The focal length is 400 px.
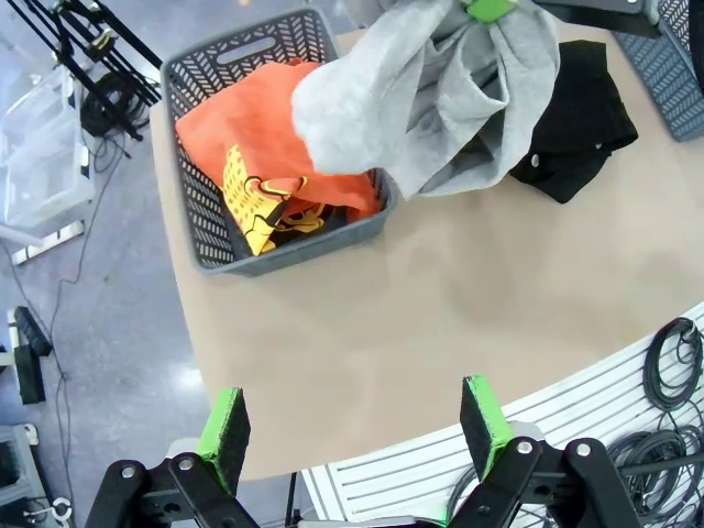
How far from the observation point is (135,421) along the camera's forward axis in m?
1.388

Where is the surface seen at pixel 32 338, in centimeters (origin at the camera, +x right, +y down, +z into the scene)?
(-148.3, 33.5, 141.0)

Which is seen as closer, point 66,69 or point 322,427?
point 322,427

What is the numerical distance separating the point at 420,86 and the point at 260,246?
23.3 centimetres

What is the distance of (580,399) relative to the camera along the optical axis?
1.976 ft

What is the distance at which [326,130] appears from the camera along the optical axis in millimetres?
185

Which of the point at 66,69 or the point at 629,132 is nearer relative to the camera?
the point at 629,132

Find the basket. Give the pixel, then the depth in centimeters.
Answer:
(209, 220), 46.3 centimeters

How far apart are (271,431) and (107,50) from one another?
1.129 meters

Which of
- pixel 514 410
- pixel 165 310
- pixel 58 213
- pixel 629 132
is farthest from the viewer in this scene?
pixel 58 213

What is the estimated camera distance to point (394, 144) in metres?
0.200

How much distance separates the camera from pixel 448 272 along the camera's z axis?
50.5cm

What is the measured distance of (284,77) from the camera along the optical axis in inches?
16.13

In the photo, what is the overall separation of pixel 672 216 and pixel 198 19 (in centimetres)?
208.5

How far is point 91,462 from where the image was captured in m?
1.374

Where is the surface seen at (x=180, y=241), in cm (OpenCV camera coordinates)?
(-24.2, -3.6, 53.4)

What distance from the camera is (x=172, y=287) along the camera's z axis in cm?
145.1

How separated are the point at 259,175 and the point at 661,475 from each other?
3.009 feet
